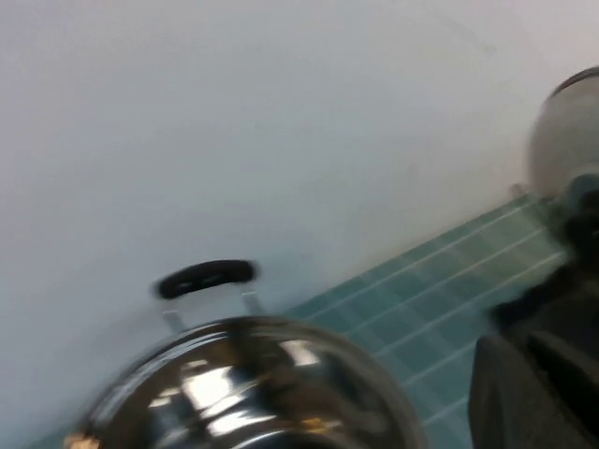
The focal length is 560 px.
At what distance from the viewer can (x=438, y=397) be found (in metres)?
0.50

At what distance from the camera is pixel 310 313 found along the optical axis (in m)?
0.62

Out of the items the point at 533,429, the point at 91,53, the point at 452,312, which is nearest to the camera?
the point at 533,429

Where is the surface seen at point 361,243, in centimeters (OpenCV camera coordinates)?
(7.3, 1.3, 62.6)

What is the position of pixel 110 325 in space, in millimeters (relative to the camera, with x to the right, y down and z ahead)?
(-175, 88, 537)

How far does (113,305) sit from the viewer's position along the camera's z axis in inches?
20.81

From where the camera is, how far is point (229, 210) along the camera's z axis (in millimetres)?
531

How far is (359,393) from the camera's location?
0.42 m

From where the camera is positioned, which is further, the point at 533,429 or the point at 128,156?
the point at 128,156

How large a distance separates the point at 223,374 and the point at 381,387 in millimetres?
131

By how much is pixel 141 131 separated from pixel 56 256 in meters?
0.13

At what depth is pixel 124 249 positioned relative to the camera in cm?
50.5

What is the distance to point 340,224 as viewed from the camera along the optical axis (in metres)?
0.60

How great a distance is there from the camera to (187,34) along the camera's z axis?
0.43 meters

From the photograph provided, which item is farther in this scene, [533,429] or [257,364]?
[257,364]

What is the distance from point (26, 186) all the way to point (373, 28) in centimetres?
31.9

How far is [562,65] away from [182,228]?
0.44 m

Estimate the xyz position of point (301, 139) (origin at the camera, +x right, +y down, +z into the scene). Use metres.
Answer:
(0.006, -0.086, 0.527)

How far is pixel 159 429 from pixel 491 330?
323 mm

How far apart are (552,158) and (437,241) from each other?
8.91 inches

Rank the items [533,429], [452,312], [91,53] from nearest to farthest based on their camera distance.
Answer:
[533,429] → [91,53] → [452,312]

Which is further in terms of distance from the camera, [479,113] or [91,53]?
[479,113]

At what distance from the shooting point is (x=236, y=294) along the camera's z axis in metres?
0.59
